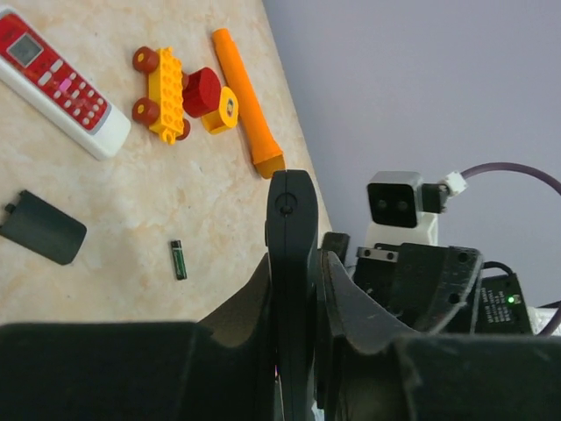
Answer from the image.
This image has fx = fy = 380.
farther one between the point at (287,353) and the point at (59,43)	The point at (59,43)
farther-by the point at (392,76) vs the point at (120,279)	16.1 in
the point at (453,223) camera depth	30.7 in
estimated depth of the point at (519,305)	11.6 in
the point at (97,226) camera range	13.6 in
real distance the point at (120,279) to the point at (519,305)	13.6 in
